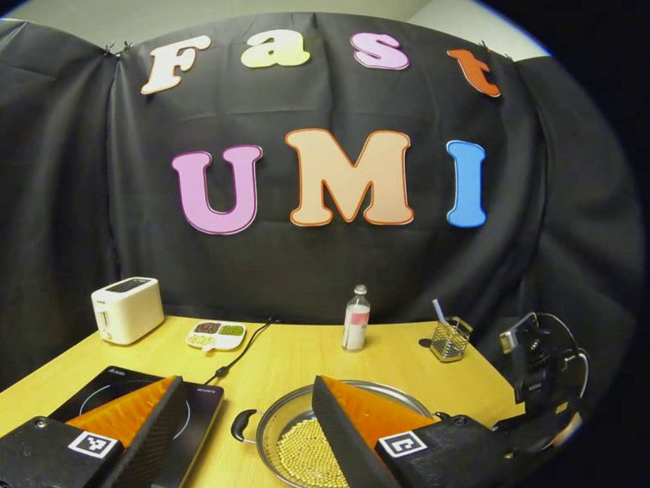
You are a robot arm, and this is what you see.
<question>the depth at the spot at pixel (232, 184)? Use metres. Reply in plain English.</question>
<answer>Somewhere near 0.733 m.</answer>
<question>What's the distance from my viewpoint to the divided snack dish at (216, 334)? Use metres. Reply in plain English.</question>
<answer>0.634 m.</answer>
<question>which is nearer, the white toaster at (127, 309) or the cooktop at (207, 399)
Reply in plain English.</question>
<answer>The cooktop, I think.</answer>
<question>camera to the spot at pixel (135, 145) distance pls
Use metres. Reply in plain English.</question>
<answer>0.702 m or so.</answer>
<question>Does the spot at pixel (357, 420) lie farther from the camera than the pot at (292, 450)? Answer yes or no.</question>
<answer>No.</answer>
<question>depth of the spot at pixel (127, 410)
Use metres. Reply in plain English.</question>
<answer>It's roughly 0.072 m from the lens.</answer>
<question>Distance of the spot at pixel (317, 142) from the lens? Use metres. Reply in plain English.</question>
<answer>Around 0.685 m.</answer>
